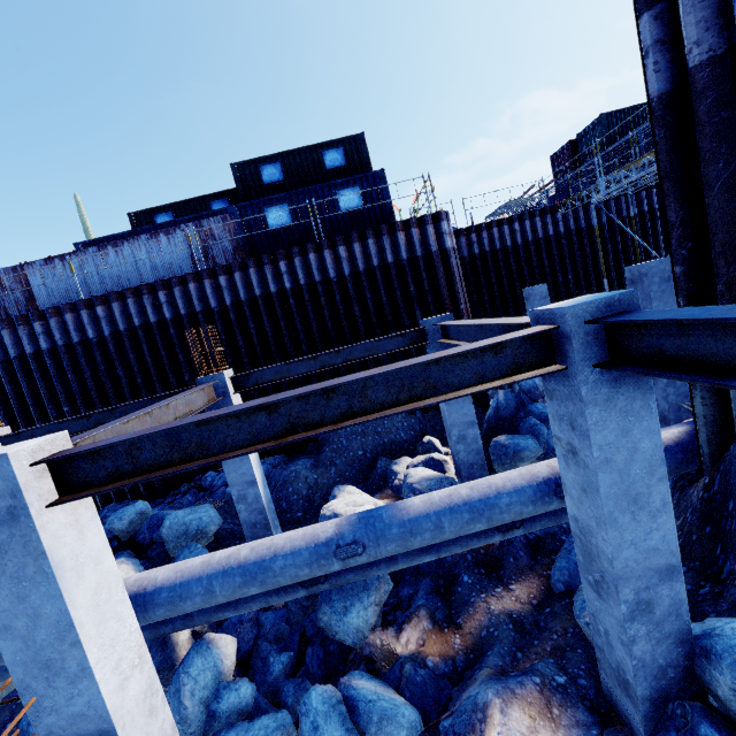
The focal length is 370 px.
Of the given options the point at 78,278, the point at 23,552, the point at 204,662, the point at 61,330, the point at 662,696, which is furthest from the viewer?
the point at 78,278

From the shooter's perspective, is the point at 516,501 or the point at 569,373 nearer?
the point at 569,373

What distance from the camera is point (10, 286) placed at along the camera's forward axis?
45.5ft

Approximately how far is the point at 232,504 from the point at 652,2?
42.6 ft

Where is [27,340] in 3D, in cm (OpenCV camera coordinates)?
(-1090, -86, 1177)

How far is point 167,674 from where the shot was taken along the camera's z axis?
19.0ft

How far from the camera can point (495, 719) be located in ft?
13.3

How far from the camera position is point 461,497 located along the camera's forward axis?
5301mm

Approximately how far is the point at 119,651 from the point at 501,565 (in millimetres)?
5838

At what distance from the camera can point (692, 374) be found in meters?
2.20

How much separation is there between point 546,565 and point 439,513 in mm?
2692

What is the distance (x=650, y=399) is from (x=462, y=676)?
4837mm

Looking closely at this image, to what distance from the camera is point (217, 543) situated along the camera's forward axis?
9156 millimetres

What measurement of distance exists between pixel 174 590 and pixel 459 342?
582 cm

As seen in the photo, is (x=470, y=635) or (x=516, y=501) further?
(x=470, y=635)

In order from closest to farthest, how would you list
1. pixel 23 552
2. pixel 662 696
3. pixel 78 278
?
pixel 23 552 → pixel 662 696 → pixel 78 278

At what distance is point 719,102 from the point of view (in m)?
3.72

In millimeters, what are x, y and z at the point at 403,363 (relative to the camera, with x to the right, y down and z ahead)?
(299, -34, 3139)

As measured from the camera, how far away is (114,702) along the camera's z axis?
10.2 feet

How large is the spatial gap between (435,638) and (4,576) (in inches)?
226

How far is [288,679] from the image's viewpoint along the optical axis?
5.93m

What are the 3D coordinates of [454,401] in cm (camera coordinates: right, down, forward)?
(191, 75, 810)

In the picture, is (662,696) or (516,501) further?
(516,501)
